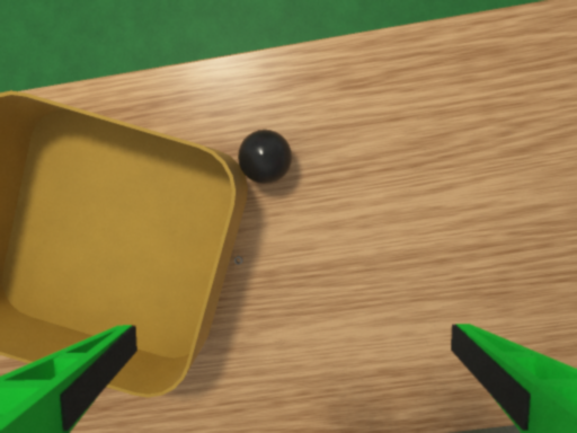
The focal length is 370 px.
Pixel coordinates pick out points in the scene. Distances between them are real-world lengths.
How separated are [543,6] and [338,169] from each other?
299 millimetres

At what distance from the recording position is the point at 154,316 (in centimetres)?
48.2

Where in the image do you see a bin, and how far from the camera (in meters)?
(111, 237), 0.473 meters

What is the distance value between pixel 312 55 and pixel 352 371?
0.400m

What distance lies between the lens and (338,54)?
0.441 m

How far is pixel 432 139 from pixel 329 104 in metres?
0.131

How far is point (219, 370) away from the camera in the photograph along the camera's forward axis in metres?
0.490

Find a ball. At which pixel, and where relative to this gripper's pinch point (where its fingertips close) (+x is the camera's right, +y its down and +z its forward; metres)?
(265, 157), offset (-0.026, -0.102, 0.278)

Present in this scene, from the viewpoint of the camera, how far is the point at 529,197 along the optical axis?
1.478 feet

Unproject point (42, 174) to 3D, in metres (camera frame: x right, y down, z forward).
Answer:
(-0.311, -0.053, 0.468)

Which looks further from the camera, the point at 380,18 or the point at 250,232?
the point at 380,18

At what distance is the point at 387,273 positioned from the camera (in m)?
0.467

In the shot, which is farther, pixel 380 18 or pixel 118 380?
pixel 380 18

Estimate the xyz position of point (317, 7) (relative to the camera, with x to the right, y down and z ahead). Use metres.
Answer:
(0.093, -0.673, 1.191)

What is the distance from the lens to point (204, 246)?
18.48 inches

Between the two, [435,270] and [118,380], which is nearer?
[118,380]

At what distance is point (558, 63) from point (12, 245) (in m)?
0.708

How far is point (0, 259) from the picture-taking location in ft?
1.553

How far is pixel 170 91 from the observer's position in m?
0.453
